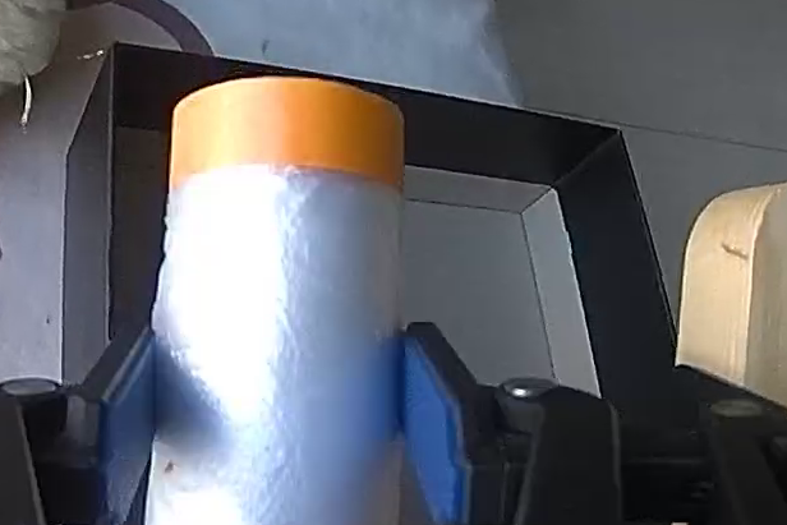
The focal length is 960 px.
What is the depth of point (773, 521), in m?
0.070
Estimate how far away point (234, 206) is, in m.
0.147
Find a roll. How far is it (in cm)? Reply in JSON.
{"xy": [271, 475], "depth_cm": 13.2}
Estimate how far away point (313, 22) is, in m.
0.418
